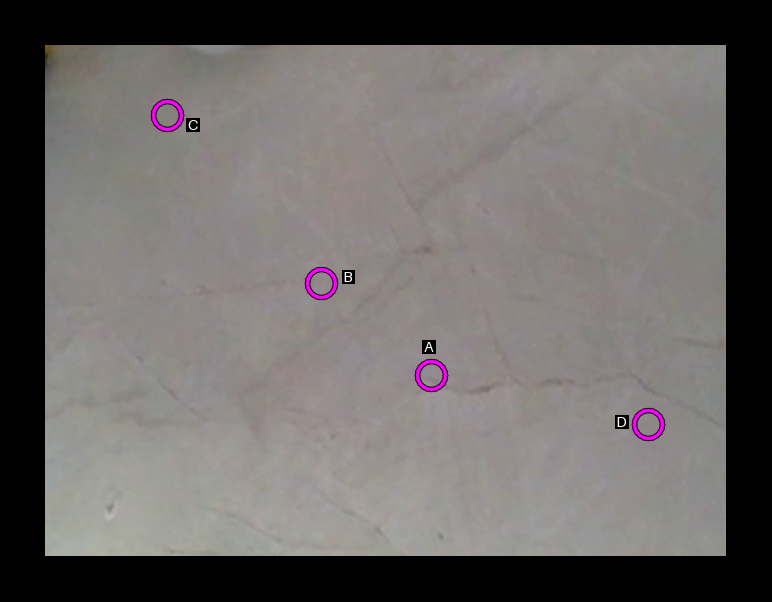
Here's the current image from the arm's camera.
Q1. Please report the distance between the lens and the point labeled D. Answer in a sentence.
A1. The camera is separated from the point labeled D by 0.249 metres.

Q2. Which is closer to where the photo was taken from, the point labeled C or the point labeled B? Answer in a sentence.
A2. Of the two, the point labeled C and the point labeled B, the one nearest the camera is the point labeled B.

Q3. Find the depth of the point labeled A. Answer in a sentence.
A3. The photo places the point labeled A at a depth of 0.288 metres.

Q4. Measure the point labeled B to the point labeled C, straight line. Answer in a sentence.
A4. distance from the point labeled B to the point labeled C is roughly 0.123 metres

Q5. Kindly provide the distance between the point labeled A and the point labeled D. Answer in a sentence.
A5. The direct distance between the point labeled A and the point labeled D works out to 0.072 metres.

